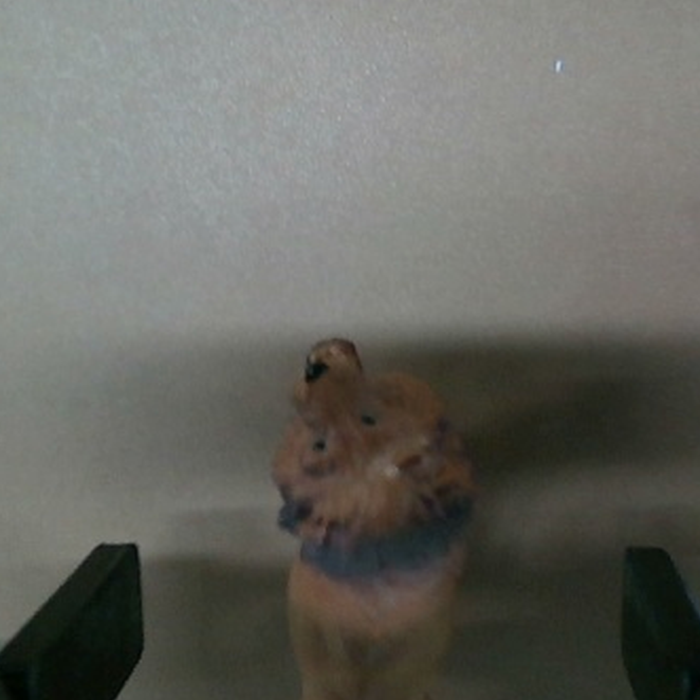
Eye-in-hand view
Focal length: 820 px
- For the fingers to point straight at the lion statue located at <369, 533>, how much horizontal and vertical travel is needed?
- left: 0.0 centimeters, up: 2.1 centimeters
